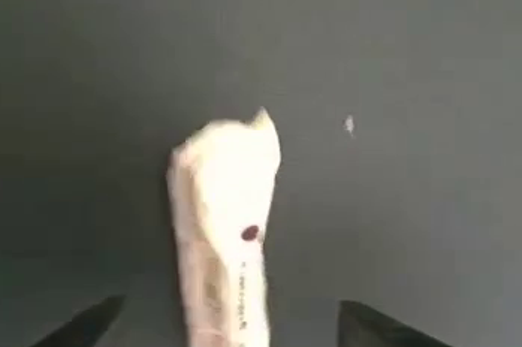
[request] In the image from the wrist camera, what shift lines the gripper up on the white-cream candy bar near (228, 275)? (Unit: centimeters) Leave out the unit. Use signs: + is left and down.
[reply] +0.3, -0.5
